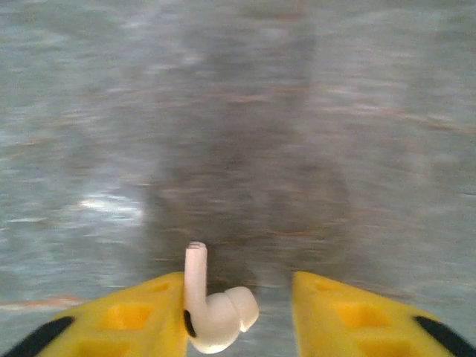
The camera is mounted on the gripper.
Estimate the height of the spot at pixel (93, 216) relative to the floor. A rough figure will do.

0 cm

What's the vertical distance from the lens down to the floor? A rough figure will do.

8 cm

